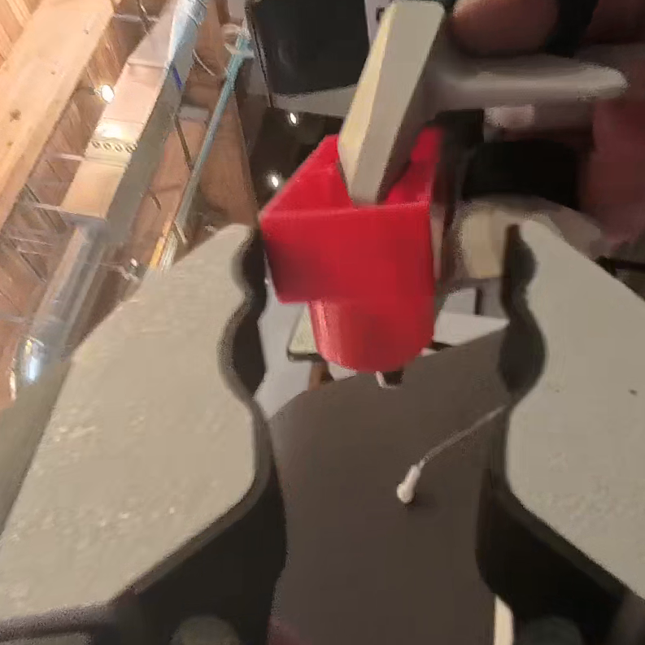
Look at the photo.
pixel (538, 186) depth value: 0.200 m
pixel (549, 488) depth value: 0.072 m
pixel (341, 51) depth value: 0.258 m
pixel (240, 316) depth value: 0.101 m
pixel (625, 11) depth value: 0.184 m
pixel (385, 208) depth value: 0.120 m
